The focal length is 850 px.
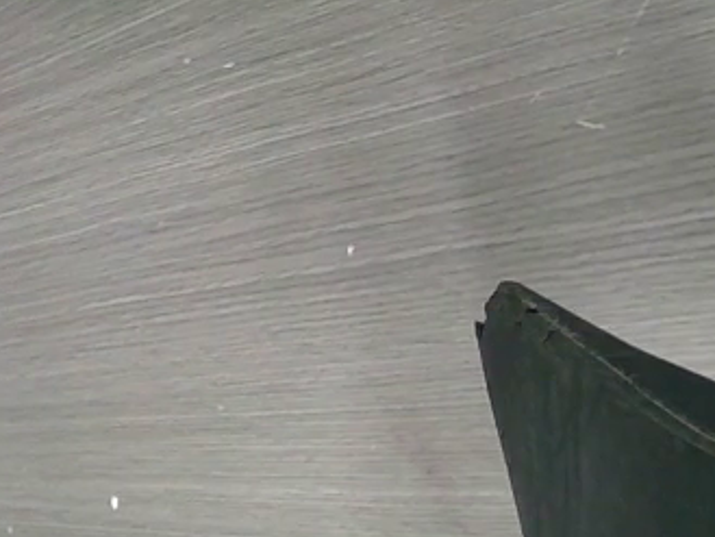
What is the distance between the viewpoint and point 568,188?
28.1 cm

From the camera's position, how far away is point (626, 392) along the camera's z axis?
9.8cm

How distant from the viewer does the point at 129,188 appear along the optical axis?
368 millimetres

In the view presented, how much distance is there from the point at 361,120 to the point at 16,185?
193 mm

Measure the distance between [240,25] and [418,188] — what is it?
100 millimetres

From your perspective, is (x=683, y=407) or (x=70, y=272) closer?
(x=683, y=407)

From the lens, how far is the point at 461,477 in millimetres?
309

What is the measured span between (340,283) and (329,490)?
0.080 metres

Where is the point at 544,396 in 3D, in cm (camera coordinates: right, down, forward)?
(2.5, 1.7, 12.3)

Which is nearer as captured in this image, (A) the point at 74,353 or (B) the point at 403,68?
(B) the point at 403,68

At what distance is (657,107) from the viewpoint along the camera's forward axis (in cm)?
26.6

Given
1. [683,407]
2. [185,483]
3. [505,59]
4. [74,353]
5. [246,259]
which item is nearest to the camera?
[683,407]

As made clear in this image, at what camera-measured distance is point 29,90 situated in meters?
0.392

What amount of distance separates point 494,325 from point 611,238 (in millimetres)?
145

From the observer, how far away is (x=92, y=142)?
0.376 metres

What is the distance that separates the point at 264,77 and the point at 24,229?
156 millimetres

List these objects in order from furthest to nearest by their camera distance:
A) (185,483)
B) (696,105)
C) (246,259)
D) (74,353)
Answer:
(74,353) → (185,483) → (246,259) → (696,105)

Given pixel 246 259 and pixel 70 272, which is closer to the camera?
pixel 246 259

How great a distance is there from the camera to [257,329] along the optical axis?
343 mm

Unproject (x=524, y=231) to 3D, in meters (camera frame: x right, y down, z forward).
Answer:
(0.054, -0.013, 0.289)

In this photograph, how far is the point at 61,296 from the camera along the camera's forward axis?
0.394 m

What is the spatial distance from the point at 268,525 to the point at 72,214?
164mm

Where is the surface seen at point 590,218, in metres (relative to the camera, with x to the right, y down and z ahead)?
(0.072, -0.016, 0.279)
